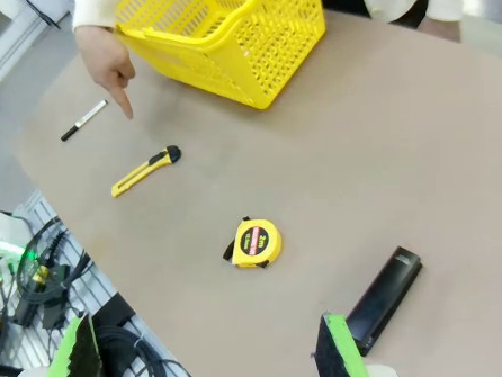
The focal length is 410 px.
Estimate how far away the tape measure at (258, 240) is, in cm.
51.1
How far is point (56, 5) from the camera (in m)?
4.02
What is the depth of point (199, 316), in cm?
51.8
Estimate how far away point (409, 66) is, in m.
0.52
